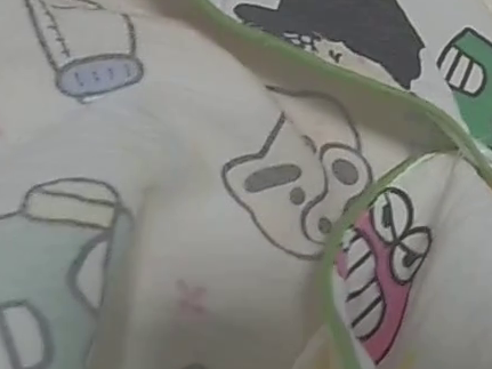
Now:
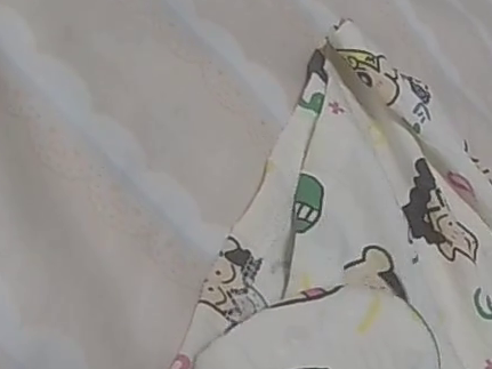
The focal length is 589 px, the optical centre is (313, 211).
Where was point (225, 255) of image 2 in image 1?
out of view
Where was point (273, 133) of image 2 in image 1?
out of view
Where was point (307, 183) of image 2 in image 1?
out of view
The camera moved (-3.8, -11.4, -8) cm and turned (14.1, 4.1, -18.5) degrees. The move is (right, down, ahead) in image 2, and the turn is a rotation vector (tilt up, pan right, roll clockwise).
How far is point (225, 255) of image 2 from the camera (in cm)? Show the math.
Same point in image 1: out of view, so can't triangulate
Estimated depth ≈ 22.3 cm
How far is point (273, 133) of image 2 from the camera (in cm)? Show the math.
Same point in image 1: out of view, so can't triangulate
Estimated depth ≈ 26.3 cm
